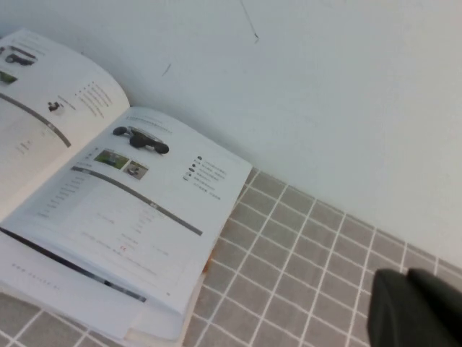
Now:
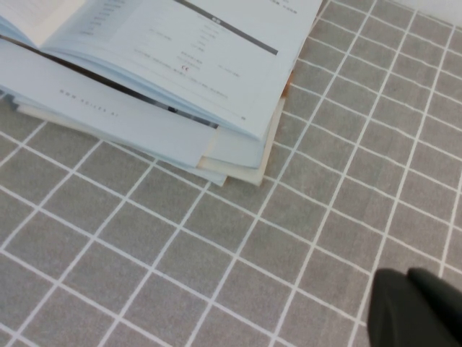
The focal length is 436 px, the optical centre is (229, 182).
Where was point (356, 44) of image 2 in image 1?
[266, 226]
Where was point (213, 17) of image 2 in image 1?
[151, 203]
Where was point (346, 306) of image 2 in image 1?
out of view
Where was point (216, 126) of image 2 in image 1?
[144, 299]
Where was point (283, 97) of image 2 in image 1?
[204, 272]
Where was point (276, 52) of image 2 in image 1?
[200, 233]
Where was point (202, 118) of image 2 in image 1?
[133, 292]
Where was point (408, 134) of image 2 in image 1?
[303, 309]
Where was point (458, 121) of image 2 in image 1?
[344, 298]
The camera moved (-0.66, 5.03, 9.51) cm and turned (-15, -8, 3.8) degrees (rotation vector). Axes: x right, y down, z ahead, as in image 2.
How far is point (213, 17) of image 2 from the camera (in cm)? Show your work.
In image 1: (151, 203)
Lens distortion: small
With the camera's turn undone = (151, 203) rotated by (15, 8, -3.8) degrees = (210, 91)
Disparity in y = 91 - 17 = 74 px
Pixels from centre = 91 - 182 = -91 px
Depth = (focal length · move down - pixels from centre · move ahead) / disparity = (436 · 5.03 - (-91) · 9.51) / 74 = (2193.08 - (-865.41)) / 74 = 3058.49 / 74 = 41.3 cm
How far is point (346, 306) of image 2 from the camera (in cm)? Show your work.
In image 1: out of view, so can't triangulate
Depth ≈ 32.2 cm
